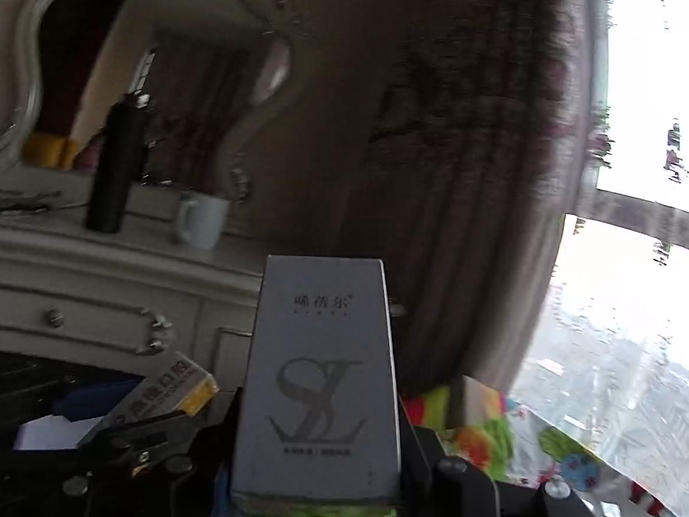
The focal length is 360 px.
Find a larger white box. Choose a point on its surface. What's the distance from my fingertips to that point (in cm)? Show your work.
Where the fingertips would meet: pixel (318, 403), depth ~ 12.9 cm
Larger white box: pixel (317, 430), depth ~ 8.5 cm
Forward = object depth - fingertip depth = 8.5 - 12.9 = -4.4 cm
Right of the fingertips ~ -0.1 cm
Down from the fingertips ~ -0.5 cm
Distance = sqrt(forward**2 + right**2 + down**2) = sqrt((-4.4)**2 + (-0.1)**2 + (-0.5)**2) = 4.4 cm
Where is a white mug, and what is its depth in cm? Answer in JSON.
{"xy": [199, 218], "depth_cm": 53.0}
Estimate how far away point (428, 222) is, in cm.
65.8
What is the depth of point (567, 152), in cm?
50.6
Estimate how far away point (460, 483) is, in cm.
6.8
